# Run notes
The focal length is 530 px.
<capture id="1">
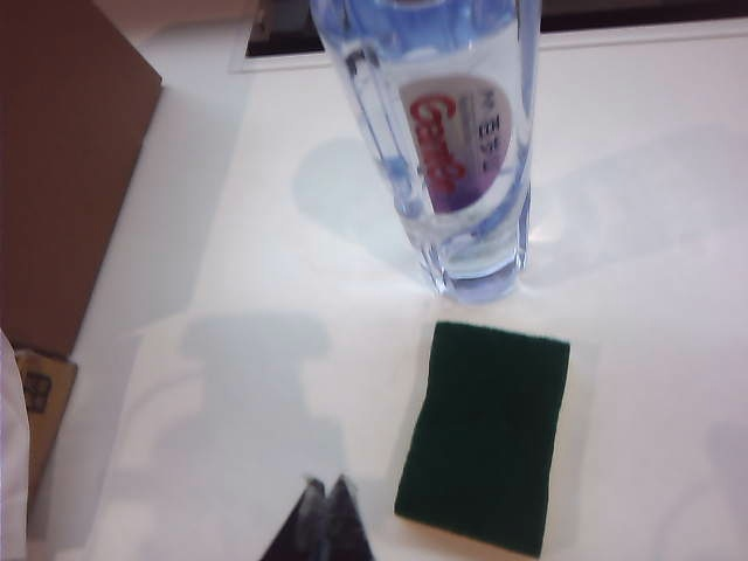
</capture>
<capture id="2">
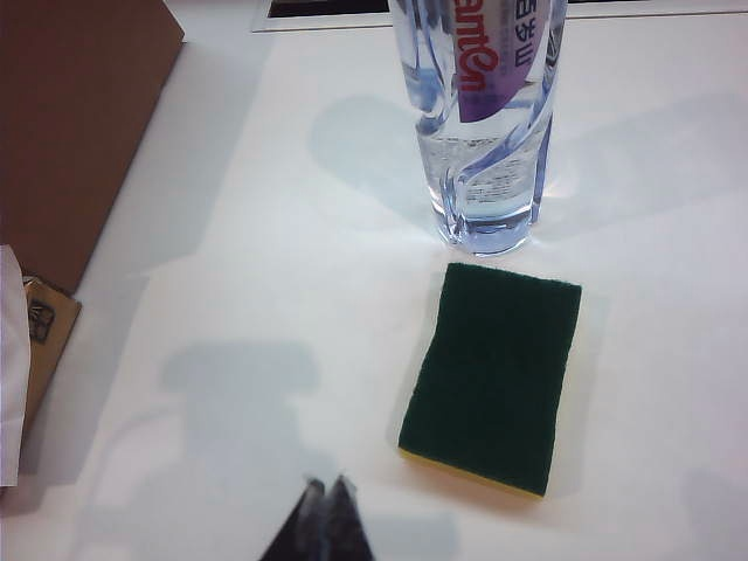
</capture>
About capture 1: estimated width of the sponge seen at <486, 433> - 2.6in
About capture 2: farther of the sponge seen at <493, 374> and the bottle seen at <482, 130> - the sponge
